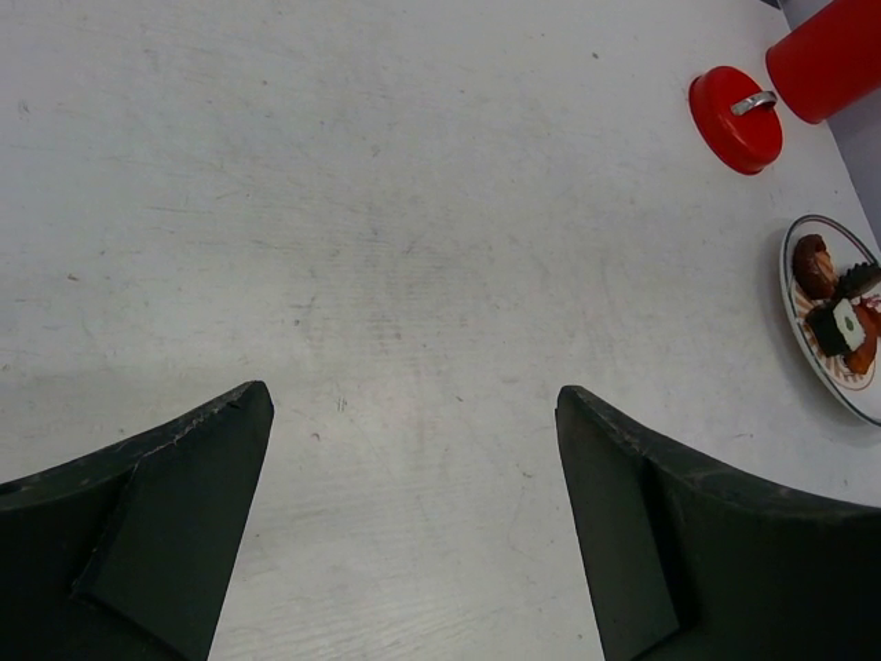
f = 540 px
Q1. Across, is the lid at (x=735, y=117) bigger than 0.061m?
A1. Yes

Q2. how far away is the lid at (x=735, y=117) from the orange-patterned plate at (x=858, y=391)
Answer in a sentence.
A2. The 3D distance between the orange-patterned plate at (x=858, y=391) and the lid at (x=735, y=117) comes to 0.267m.

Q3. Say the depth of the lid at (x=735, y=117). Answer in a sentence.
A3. The distance from the camera to the lid at (x=735, y=117) is 0.486m.

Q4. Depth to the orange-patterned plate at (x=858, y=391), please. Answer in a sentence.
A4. Seen from the camera, the orange-patterned plate at (x=858, y=391) lies at a depth of 0.472m.

